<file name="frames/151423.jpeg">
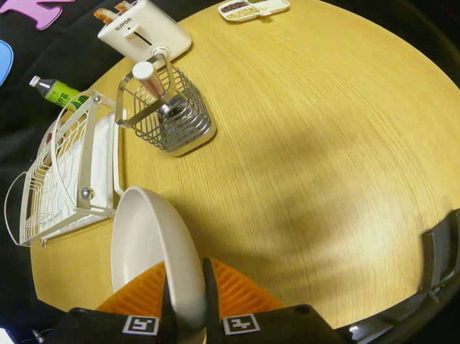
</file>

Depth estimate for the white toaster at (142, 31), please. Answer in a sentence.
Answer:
The camera sees the white toaster at (142, 31) at a depth of 25 cm.
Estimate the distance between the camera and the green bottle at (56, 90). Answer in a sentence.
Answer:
From the viewpoint of this photo, the green bottle at (56, 90) is 34 cm away.
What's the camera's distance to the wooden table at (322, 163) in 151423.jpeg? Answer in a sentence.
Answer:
In camera coordinates, the wooden table at (322, 163) in 151423.jpeg has a depth of 18 cm.
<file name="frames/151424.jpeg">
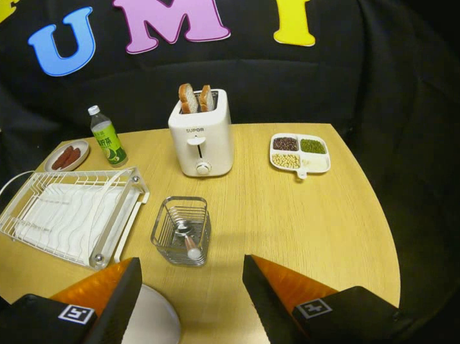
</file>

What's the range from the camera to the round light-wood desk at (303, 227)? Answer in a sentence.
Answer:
The camera is separated from the round light-wood desk at (303, 227) by 35 cm.
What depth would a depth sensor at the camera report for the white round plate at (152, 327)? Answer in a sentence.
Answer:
The white round plate at (152, 327) lies at roughly 21 cm from the camera.
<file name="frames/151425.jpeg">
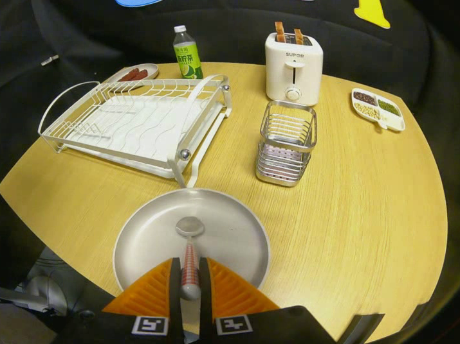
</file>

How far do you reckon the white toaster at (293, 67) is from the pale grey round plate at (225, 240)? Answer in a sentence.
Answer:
The white toaster at (293, 67) and the pale grey round plate at (225, 240) are 36 cm apart.
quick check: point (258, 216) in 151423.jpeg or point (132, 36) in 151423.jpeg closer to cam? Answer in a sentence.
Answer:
For point (258, 216) in 151423.jpeg versus point (132, 36) in 151423.jpeg, closer to the camera is point (258, 216) in 151423.jpeg.
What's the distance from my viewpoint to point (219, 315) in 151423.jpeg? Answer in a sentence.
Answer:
The camera is separated from point (219, 315) in 151423.jpeg by 7 cm.
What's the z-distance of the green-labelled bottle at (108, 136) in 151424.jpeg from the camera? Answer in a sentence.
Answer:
The z-distance from the camera to the green-labelled bottle at (108, 136) in 151424.jpeg is 48 cm.
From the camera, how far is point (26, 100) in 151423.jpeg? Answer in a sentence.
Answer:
From where the picture was taken, point (26, 100) in 151423.jpeg is about 49 cm away.
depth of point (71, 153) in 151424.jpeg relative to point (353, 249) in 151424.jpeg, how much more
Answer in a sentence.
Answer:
Point (71, 153) in 151424.jpeg is farther from the camera than point (353, 249) in 151424.jpeg by 30 cm.
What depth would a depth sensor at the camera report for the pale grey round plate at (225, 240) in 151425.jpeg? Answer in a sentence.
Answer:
The distance between the lens and the pale grey round plate at (225, 240) in 151425.jpeg is 25 cm.
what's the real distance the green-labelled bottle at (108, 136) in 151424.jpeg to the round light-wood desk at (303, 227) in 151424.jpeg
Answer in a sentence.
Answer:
A string stretched from the green-labelled bottle at (108, 136) in 151424.jpeg to the round light-wood desk at (303, 227) in 151424.jpeg would measure 52 cm.
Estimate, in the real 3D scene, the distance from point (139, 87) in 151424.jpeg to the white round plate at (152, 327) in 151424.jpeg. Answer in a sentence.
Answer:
The straight-line distance between point (139, 87) in 151424.jpeg and the white round plate at (152, 327) in 151424.jpeg is 78 cm.
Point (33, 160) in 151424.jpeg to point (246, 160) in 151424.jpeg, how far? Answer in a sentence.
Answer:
Measured in 3D, the distance from point (33, 160) in 151424.jpeg to point (246, 160) in 151424.jpeg is 114 cm.
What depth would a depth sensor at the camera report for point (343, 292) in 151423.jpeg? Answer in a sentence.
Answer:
The estimated depth of point (343, 292) in 151423.jpeg from the camera is 13 cm.
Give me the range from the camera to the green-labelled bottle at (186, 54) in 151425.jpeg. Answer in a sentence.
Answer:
The picture puts the green-labelled bottle at (186, 54) in 151425.jpeg at a depth of 45 cm.
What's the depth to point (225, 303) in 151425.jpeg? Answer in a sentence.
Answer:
The estimated depth of point (225, 303) in 151425.jpeg from the camera is 8 cm.
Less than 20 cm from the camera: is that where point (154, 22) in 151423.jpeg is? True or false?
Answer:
false
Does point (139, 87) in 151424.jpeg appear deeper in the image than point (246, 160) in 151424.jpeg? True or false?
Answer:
true
